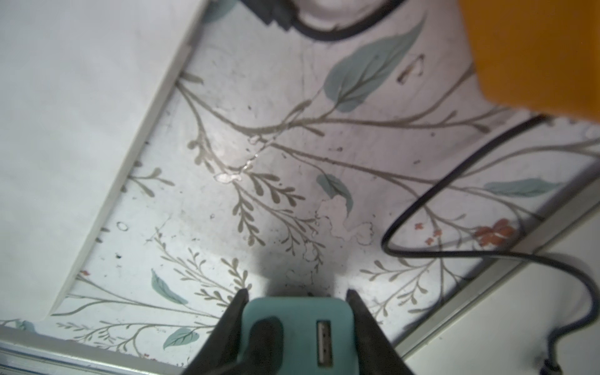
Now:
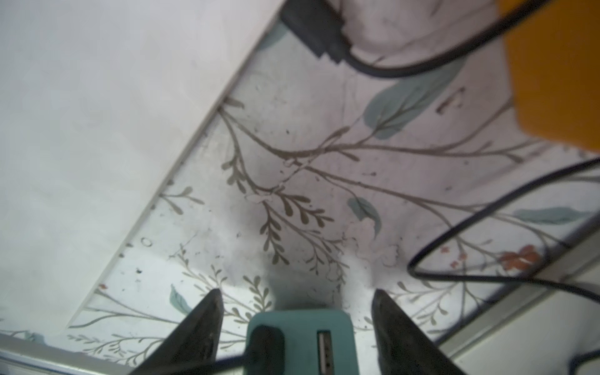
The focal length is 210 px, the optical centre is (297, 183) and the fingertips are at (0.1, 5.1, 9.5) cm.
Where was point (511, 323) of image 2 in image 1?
[486, 298]
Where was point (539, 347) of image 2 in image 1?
[516, 322]
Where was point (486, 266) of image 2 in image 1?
[461, 241]
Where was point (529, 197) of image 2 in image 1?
[499, 169]
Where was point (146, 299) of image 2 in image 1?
[128, 285]
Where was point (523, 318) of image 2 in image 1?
[497, 293]
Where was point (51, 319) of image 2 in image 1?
[33, 306]
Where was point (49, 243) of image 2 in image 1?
[21, 227]
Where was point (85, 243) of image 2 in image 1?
[55, 227]
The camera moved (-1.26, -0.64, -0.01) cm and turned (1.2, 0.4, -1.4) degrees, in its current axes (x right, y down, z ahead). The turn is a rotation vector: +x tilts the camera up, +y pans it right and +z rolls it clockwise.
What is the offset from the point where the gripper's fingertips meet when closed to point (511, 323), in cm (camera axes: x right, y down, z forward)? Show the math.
Match in image 1: (486, 298)
Lens distortion: small
With the camera's turn undone = (486, 298) rotated by (-1.2, -0.4, 1.4) degrees = (483, 308)
Shift in x = 483 - 511 = -28 px
Pixels from centre = 483 - 297 = 186 px
Depth = (focal length * move right - pixels from centre * move ahead) / shift = (210 * (-1.26) - 186 * (-0.01)) / (-28) = (-264.6 - (-1.86)) / (-28) = -262.74 / (-28) = 9.4 cm
Right of the camera ≈ 9.6 cm
Down from the camera ≈ 5.9 cm
Offset = (right, down, depth) - fingertips = (9.6, 5.9, 9.4) - (0.1, 5.1, 9.5) = (9.5, 0.8, -0.1) cm
If I closed now, would that point be between the fingertips? no
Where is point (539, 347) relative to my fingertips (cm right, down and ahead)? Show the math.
Match in image 1: (516, 322)
Lens distortion: small
With the camera's turn undone = (516, 322) rotated by (-1.2, -0.4, 1.4) degrees = (513, 333)
Shift in x = 513 - 539 = -26 px
Pixels from centre = 513 - 297 = 216 px
Depth = (focal length * move right - pixels from centre * move ahead) / shift = (210 * (-1.26) - 216 * (-0.01)) / (-26) = (-264.6 - (-2.16)) / (-26) = -262.44 / (-26) = 10.1 cm
Right of the camera ≈ 11.7 cm
Down from the camera ≈ 7.4 cm
Offset = (right, down, depth) - fingertips = (11.7, 7.4, 10.1) - (0.1, 5.1, 9.5) = (11.6, 2.3, 0.6) cm
If I closed now, would that point be between the fingertips? no
